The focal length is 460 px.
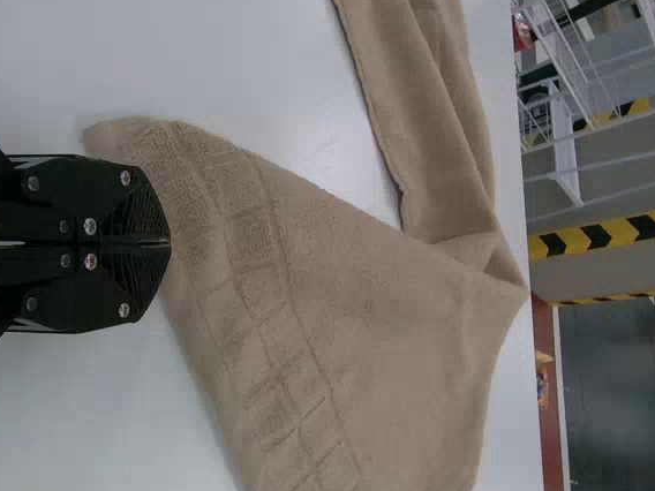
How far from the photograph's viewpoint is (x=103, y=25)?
22.3cm

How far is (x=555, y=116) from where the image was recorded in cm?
208.4

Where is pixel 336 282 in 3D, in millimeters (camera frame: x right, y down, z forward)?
(5, 23, 276)

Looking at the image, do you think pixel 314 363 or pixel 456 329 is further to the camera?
pixel 456 329

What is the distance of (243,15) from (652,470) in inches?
195.06

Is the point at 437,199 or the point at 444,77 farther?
the point at 444,77

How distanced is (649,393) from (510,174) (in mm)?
4989

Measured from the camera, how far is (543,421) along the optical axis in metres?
2.464

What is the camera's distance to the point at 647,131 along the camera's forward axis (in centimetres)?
210.7

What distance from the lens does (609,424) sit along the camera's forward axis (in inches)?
130.17

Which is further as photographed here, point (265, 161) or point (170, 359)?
point (265, 161)

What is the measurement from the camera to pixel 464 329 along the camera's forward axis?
0.361 metres

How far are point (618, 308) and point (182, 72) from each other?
4820mm

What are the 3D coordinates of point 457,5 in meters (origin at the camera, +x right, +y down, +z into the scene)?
(0.151, -0.282, 0.526)

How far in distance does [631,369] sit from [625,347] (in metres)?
0.194

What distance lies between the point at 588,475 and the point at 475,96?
3153mm

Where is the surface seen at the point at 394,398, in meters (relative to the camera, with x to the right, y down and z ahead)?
(0.047, 0.106, 0.316)

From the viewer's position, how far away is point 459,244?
14.70 inches

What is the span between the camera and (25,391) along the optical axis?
0.559 ft

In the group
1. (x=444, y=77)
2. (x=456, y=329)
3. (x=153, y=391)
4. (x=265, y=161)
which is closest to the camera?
(x=153, y=391)

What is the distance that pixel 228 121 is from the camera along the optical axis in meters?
0.268

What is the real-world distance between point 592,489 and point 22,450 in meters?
3.459

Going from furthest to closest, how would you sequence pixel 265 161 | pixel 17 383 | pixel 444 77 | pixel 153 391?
pixel 444 77 > pixel 265 161 > pixel 153 391 > pixel 17 383
